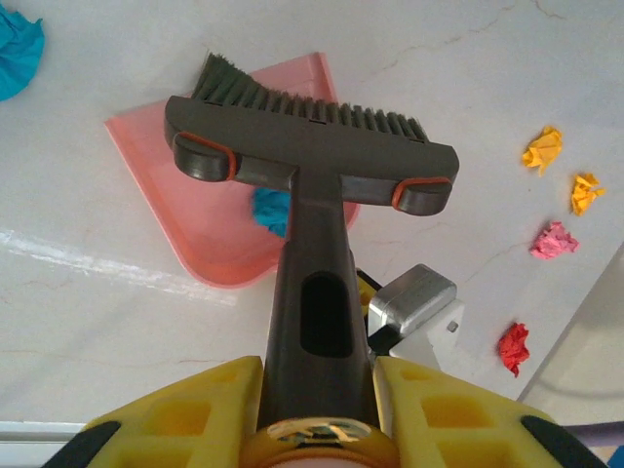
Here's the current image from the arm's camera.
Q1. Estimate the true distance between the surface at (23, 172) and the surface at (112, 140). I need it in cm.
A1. 4.8 cm.

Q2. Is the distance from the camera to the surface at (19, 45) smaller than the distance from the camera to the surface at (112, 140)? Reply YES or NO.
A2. YES.

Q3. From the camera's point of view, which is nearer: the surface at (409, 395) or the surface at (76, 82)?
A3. The surface at (409, 395).

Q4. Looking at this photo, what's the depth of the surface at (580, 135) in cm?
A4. 43.8 cm.

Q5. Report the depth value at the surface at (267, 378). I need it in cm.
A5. 8.2 cm.

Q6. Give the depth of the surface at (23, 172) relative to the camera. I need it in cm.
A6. 20.8 cm.

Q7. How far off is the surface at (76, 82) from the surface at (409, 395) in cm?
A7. 22.6 cm.

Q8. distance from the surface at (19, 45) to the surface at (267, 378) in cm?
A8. 20.2 cm.

